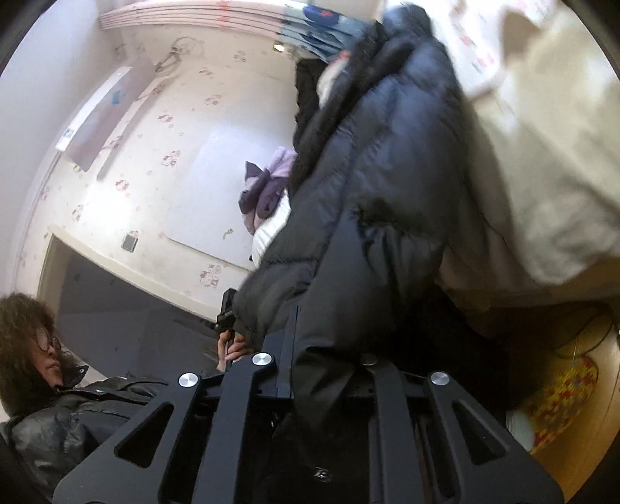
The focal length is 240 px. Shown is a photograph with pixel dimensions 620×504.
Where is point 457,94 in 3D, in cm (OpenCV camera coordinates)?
(10.0, -10.5, 10.8)

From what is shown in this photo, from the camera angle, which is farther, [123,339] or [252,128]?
[123,339]

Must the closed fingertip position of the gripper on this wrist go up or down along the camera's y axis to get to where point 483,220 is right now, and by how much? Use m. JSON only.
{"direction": "up", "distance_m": 0.059}

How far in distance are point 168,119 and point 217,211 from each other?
0.82 m

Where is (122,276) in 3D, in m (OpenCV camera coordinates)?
(-0.978, 0.127, 0.986)

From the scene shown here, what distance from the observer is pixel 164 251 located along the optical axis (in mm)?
1064

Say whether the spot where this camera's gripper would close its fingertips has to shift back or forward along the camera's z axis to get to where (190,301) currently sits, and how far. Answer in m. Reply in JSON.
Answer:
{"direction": "forward", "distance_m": 0.898}

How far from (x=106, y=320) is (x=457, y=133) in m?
3.54

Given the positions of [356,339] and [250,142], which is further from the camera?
[250,142]

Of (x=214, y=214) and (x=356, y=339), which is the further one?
(x=214, y=214)

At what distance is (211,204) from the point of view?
117.0 centimetres

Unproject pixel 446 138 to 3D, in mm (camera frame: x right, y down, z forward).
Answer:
(80, -65, 109)

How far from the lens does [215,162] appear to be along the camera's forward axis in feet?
4.04

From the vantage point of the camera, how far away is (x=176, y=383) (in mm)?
70

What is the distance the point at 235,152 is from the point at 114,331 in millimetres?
2858

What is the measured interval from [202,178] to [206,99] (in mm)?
684

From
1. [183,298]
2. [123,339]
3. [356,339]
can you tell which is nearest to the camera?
[356,339]

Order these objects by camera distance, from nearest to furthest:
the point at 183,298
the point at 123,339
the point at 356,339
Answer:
the point at 356,339 < the point at 183,298 < the point at 123,339

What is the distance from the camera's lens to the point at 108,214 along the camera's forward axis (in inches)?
40.05

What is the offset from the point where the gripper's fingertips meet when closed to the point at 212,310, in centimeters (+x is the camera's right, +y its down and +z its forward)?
(-44.5, 23.8, 91.0)

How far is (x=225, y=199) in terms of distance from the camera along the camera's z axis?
119.4cm

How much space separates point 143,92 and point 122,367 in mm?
3248

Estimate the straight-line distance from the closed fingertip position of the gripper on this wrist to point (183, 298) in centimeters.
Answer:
108.9

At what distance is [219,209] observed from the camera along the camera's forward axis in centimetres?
117.2

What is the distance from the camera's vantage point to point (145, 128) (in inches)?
45.83

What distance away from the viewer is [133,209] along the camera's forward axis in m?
1.06

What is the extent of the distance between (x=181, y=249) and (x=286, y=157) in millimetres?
681
